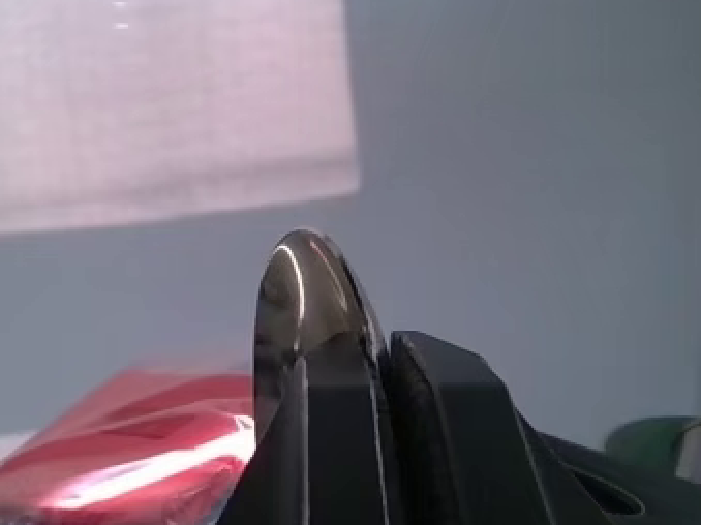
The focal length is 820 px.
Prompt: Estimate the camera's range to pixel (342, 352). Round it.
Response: ~9 cm.

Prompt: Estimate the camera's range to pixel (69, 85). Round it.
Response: ~72 cm.

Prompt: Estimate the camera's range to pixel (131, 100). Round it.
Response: ~73 cm.

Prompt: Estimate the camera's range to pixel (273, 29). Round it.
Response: ~73 cm.

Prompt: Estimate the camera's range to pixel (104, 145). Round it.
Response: ~73 cm.

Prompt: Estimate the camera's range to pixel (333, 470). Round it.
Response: ~7 cm.

